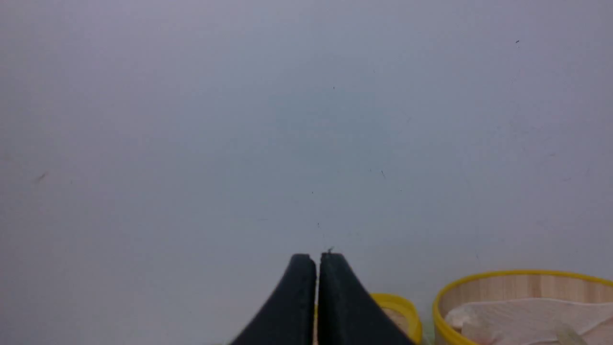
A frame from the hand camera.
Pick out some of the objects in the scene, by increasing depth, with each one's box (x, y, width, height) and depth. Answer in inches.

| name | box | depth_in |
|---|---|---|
| white cloth | [445, 298, 168, 47] | 22.8 |
| yellow rimmed container | [433, 270, 180, 75] | 25.1 |

